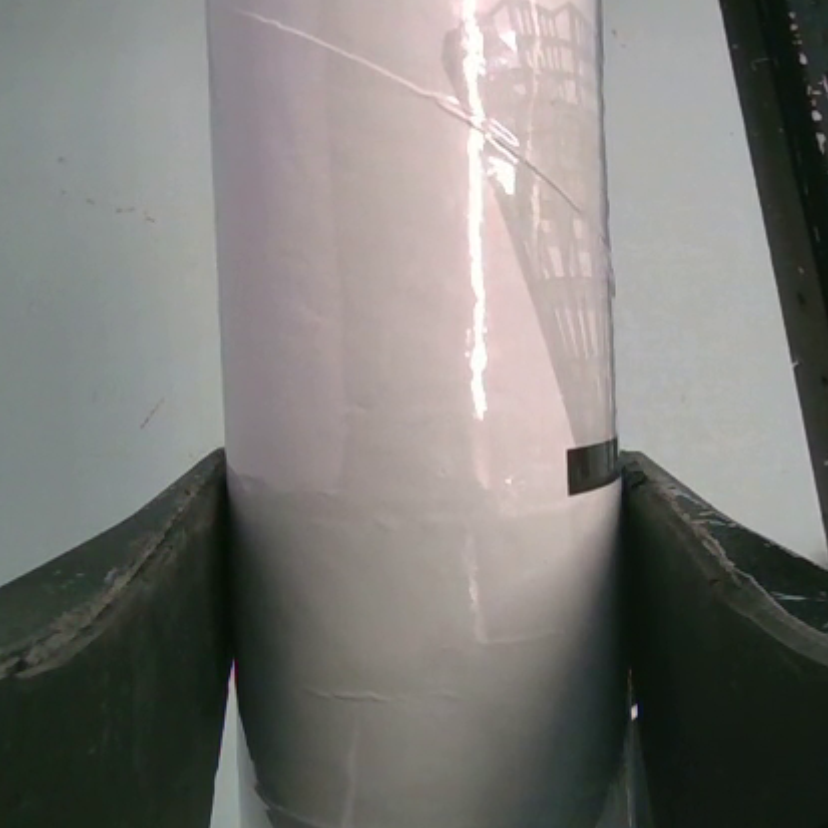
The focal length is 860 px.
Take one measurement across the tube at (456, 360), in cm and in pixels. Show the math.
Actual span ~ 5.4 cm
Edge pixels: (224, 370), (611, 354)
Span in pixels = sqrt((611 - 224)**2 + (370 - 354)**2) = 387 px
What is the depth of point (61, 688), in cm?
7.2
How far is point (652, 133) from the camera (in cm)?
41.2
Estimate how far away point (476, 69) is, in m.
0.108
